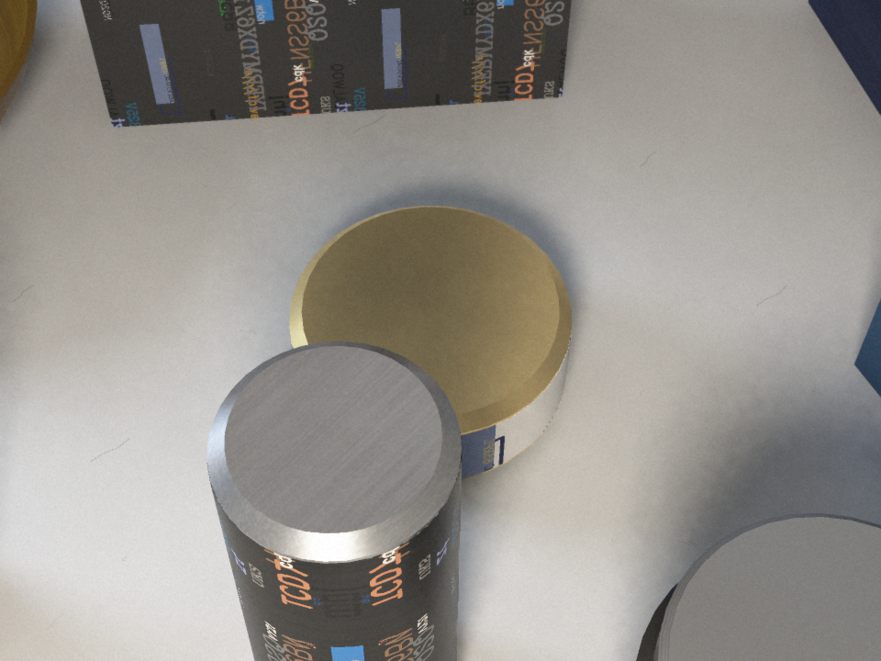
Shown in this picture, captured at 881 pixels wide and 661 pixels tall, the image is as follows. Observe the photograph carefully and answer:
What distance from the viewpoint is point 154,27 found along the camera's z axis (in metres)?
0.505

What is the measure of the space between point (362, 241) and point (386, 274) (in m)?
0.015

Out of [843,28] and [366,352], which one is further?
[843,28]

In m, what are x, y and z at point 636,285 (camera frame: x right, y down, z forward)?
(0.065, -0.015, 0.503)

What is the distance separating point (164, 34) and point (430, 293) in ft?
0.441

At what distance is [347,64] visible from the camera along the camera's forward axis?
1.730ft

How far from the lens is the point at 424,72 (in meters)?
0.534

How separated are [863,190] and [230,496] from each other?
0.985 feet

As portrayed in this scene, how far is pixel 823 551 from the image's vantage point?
33.3cm

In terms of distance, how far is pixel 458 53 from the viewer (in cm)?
52.8

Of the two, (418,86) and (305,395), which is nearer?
(305,395)

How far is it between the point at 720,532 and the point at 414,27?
19.7 centimetres

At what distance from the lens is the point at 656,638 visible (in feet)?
1.113

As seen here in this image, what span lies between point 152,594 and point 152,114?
0.599ft

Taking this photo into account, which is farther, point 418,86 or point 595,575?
point 418,86

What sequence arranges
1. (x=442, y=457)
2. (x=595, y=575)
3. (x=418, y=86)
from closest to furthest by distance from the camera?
(x=442, y=457) < (x=595, y=575) < (x=418, y=86)

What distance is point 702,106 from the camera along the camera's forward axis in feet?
1.802

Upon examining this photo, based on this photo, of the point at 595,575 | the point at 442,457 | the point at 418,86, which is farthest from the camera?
the point at 418,86

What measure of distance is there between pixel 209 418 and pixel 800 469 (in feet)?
0.598

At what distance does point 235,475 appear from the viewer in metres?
0.309

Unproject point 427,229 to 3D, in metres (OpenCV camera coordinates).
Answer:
(-0.004, -0.031, 0.472)

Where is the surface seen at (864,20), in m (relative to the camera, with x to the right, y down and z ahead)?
(0.151, -0.110, 0.542)

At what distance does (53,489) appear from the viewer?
459 mm
